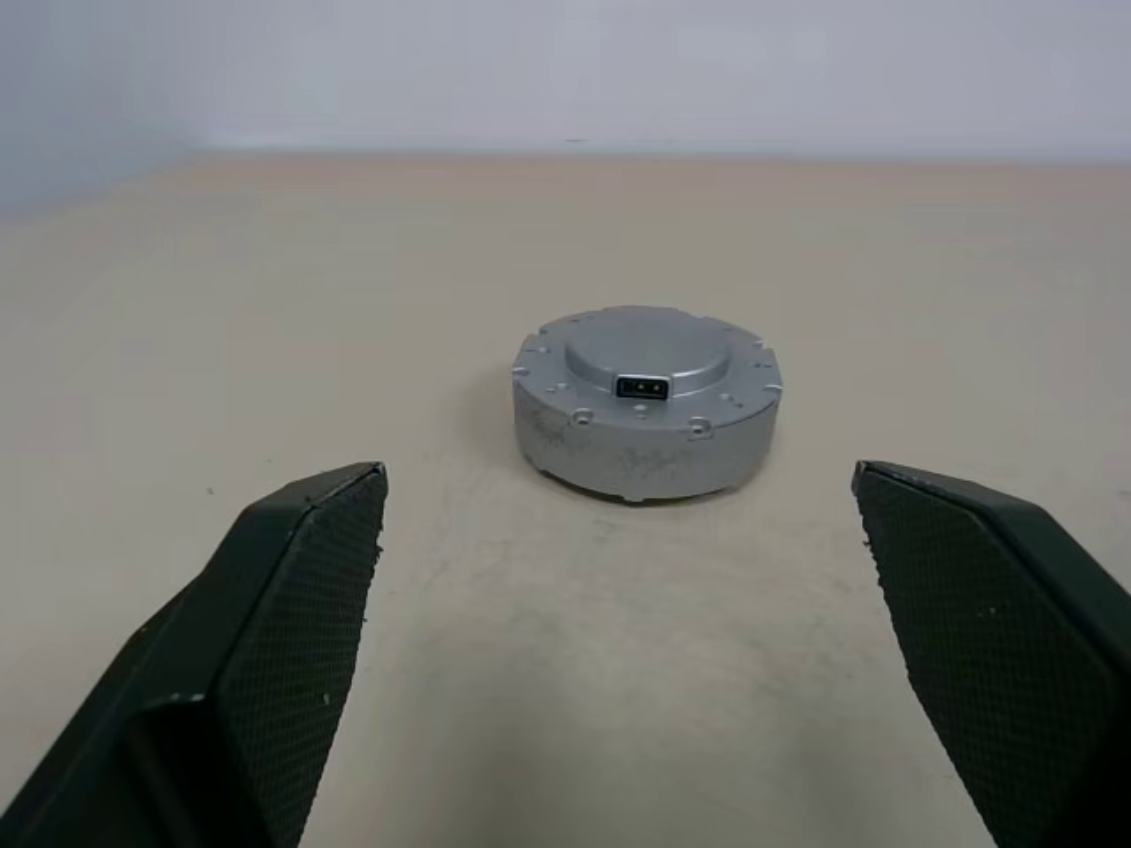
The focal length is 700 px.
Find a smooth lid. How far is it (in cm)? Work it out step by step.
Position in the image: (645, 355)
Opposite edges: (568, 335), (729, 360)
Size in the image = √((729 - 568)² + (360 - 335)²) = 163 px
Physical size ≈ 5.1 cm
Distance from the camera = focal length · physical size / size in the image = 700 · 5.1 / 163 = 21.9 cm
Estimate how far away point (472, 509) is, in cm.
21.1
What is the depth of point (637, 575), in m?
0.18
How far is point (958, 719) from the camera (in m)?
0.08
